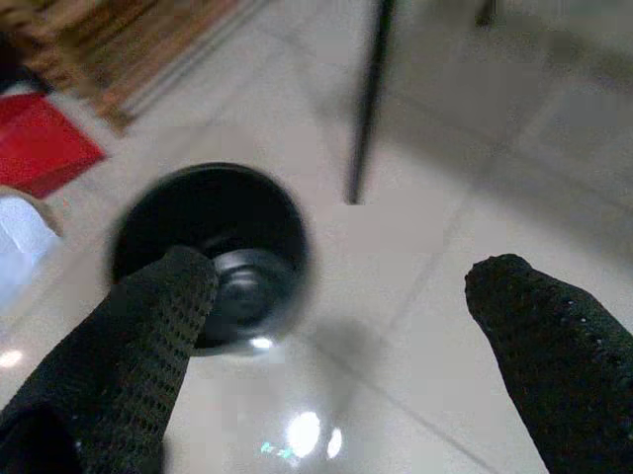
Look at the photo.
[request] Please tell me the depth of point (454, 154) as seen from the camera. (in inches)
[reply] 33.4
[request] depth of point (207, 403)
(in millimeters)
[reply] 686
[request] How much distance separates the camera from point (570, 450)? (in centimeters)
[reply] 6.7
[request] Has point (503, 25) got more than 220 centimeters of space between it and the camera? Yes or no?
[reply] No
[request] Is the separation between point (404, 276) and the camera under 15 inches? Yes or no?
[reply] No
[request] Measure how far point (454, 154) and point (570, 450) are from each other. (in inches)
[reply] 33.3
